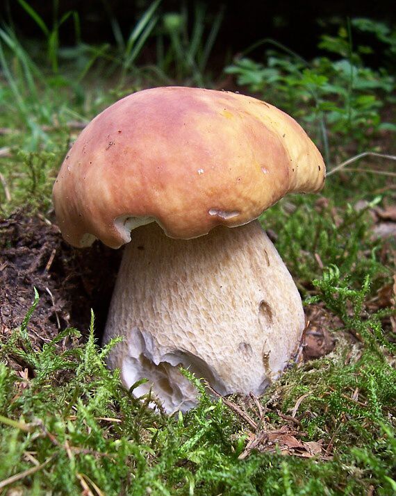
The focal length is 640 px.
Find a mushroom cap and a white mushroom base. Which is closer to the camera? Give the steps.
Mushroom cap: at (180, 166), depth: about 23.0 cm
White mushroom base: at (203, 313), depth: about 26.8 cm
Compare the depths: 23.0 < 26.8
Closer to the camera: mushroom cap
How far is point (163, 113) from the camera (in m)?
0.241
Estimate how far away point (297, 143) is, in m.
0.260
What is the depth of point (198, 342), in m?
0.266
